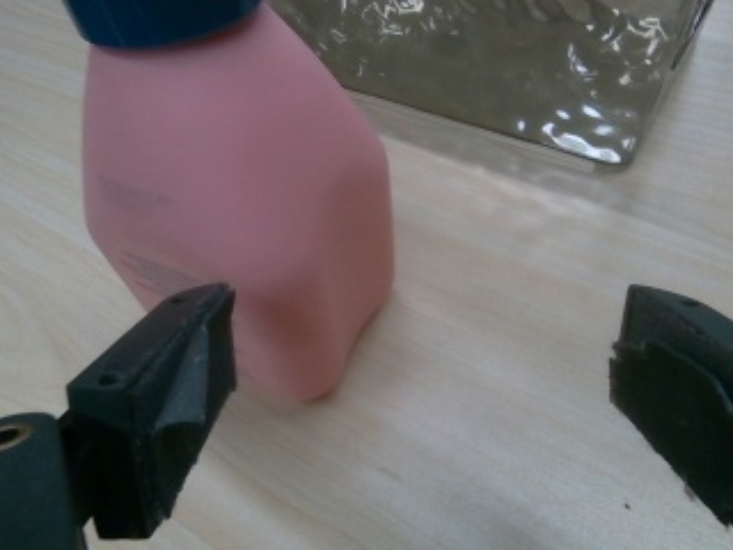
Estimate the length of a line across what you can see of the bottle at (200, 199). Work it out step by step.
Physical size ≈ 7.7 cm
Opposite edges: (85, 209), (388, 183)
Apparent size = √((388 - 85)² + (209 - 183)²) = 304 px
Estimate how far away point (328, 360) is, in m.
0.147
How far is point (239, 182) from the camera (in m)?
0.103
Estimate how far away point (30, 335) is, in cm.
19.4
